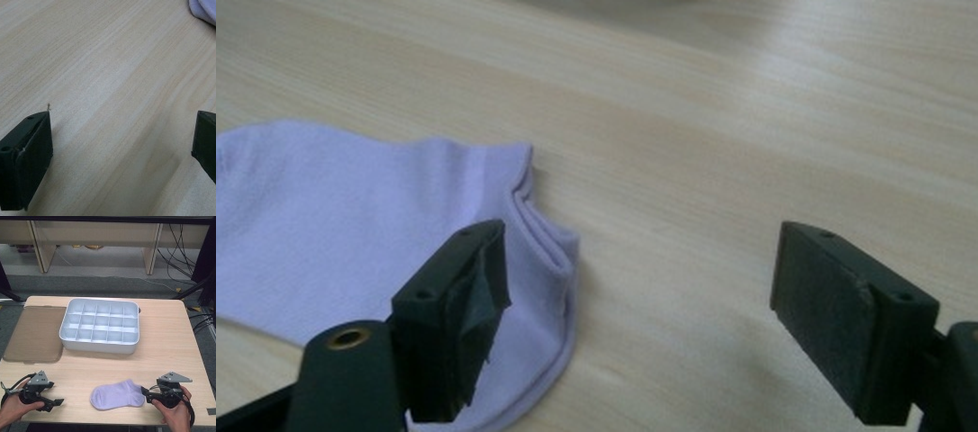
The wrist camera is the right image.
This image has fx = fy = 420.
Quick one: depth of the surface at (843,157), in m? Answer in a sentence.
The range from the camera to the surface at (843,157) is 0.154 meters.
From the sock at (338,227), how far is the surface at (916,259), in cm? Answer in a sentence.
The estimated distance from the surface at (916,259) to the sock at (338,227) is 21.3 centimeters.
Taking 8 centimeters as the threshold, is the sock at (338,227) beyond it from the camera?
Yes
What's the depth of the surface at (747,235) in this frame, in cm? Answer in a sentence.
Along the camera's viewing axis, the surface at (747,235) is 14.5 centimeters out.
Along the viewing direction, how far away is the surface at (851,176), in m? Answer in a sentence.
Relative to the camera, the surface at (851,176) sits at a depth of 0.150 meters.
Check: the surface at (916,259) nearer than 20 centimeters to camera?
Yes
